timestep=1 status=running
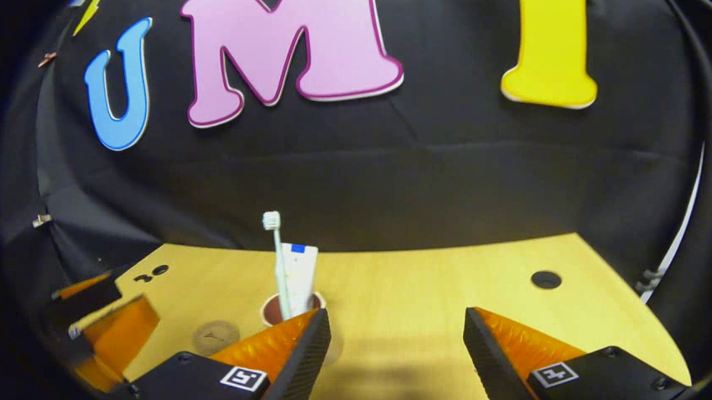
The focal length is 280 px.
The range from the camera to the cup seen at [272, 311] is 28.7 centimeters.
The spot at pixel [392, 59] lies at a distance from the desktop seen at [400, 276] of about 38.2 centimeters.
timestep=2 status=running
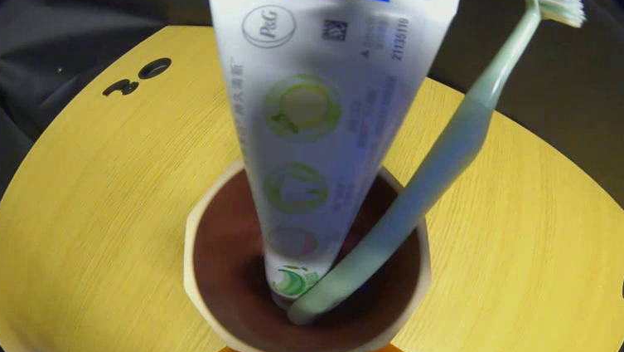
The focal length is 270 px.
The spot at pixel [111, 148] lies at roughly 29.3 centimeters from the camera.
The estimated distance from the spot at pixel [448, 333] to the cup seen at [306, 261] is 22.1 centimeters.
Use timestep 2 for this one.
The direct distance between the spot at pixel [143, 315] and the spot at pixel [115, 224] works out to 12.2 centimeters.
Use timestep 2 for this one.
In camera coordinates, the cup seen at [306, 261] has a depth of 8.5 centimeters.
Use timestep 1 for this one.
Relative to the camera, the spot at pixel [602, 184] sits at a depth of 35.1 centimeters.
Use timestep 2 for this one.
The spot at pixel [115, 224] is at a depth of 24.3 centimeters.
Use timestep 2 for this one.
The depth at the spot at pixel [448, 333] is 19.2 centimeters.
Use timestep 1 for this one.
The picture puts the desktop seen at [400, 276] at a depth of 43.3 centimeters.
